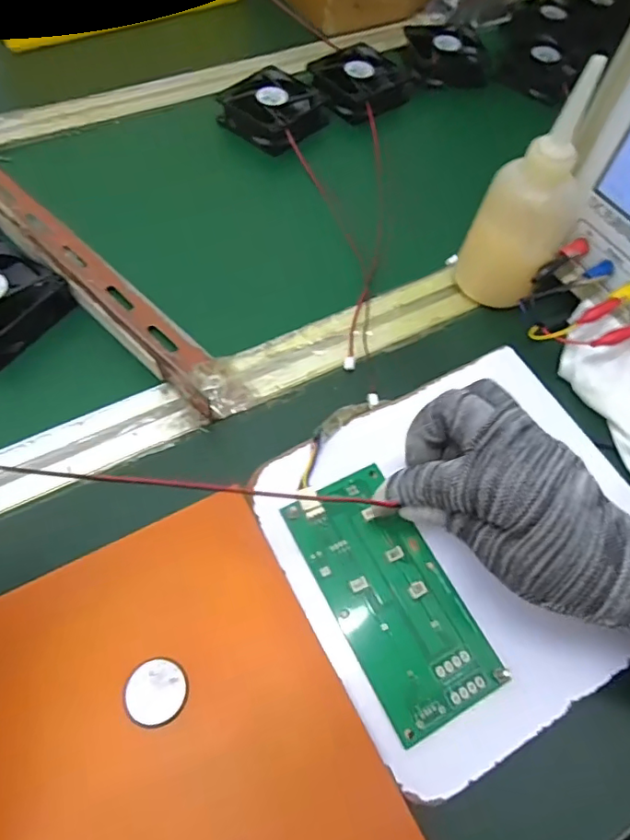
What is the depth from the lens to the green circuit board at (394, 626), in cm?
29.3
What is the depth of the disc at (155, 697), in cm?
26.0
